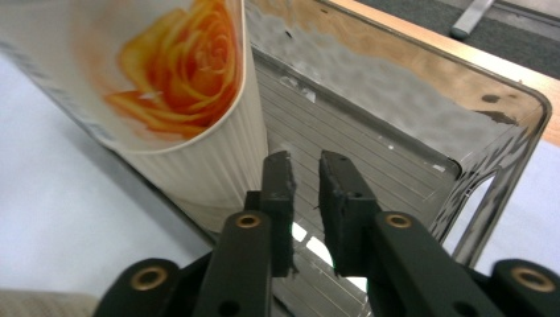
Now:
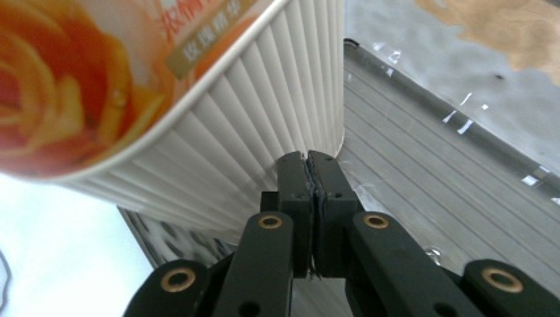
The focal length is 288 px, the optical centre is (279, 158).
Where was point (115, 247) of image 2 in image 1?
[39, 175]
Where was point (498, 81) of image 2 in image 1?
[289, 36]
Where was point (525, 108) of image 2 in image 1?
[304, 51]
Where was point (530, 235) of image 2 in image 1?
[318, 123]
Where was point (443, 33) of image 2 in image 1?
[258, 12]
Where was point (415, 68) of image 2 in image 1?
[256, 40]
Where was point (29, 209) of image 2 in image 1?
out of view
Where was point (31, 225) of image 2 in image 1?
out of view
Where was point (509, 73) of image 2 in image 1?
[290, 30]
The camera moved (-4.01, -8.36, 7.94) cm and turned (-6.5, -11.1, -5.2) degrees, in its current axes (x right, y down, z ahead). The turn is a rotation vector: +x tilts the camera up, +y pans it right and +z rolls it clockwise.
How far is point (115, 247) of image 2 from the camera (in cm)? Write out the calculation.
In image 1: (39, 175)
Lens distortion: small
With the camera's turn undone = (39, 175) rotated by (6.5, 11.1, 5.2) degrees = (122, 125)
Disparity in y = 125 − 247 = -122 px
Pixels from centre = 125 − 158 = -33 px
Depth = (focal length × move down − pixels from centre × move ahead) ÷ disparity = (288 × (-8.36) − (-33) × 7.94) ÷ (-122) = (-2407.68 − (-262.02)) ÷ (-122) = -2145.66 ÷ (-122) = 17.6 cm
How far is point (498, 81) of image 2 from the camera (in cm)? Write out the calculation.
In image 1: (289, 36)
Lens distortion: small
With the camera's turn undone = (289, 36) rotated by (6.5, 11.1, 5.2) degrees = (362, -5)
Disparity in x = 362 − 498 = -136 px
Pixels from centre = 362 − 279 = 83 px
Depth = (focal length × move right − pixels from centre × move ahead) ÷ disparity = (288 × (-4.01) − 83 × 7.94) ÷ (-136) = (-1154.88 − 659.02) ÷ (-136) = -1813.9 ÷ (-136) = 13.3 cm
